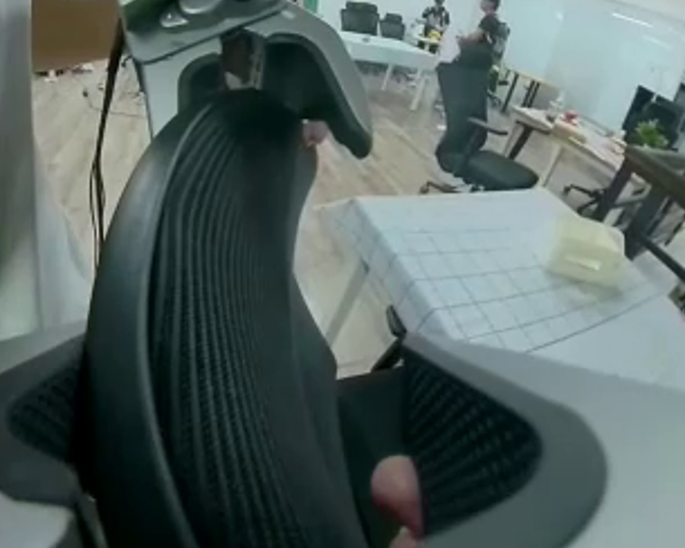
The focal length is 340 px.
In this picture, how far from the camera is the spot at column 335, row 41 in m? Return JSON. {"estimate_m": 0.18}
From this vantage point, how far off is the spot at column 120, row 183 in m? Return JSON. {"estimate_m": 1.62}
Say the depth of the spot at column 434, row 385. (in m) Return JSON. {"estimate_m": 0.11}
I'd like the distance from the camera to the spot at column 329, row 1. (in m) Return JSON. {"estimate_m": 4.18}
